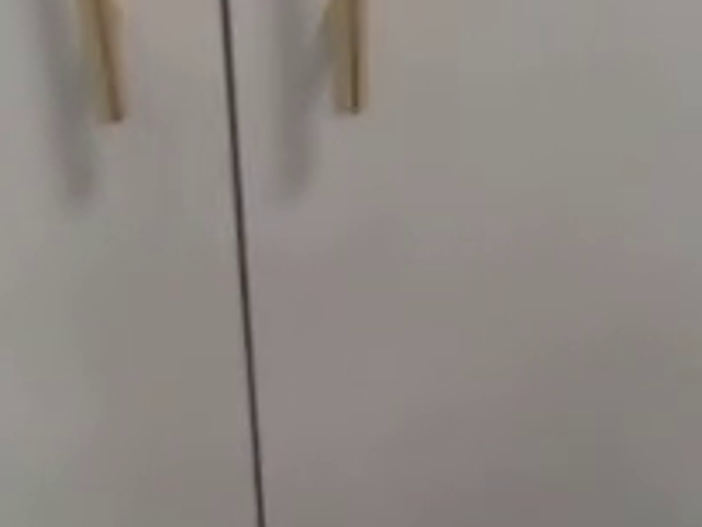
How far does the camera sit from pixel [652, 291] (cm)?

I'd estimate 49.3 centimetres.

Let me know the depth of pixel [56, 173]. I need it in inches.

Maybe 16.8 inches.

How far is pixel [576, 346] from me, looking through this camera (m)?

0.507 metres from the camera.

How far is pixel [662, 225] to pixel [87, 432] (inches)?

It comes to 10.4 inches.

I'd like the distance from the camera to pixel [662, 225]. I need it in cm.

Its depth is about 47.3 centimetres.

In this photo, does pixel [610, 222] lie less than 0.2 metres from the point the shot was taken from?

Nope.

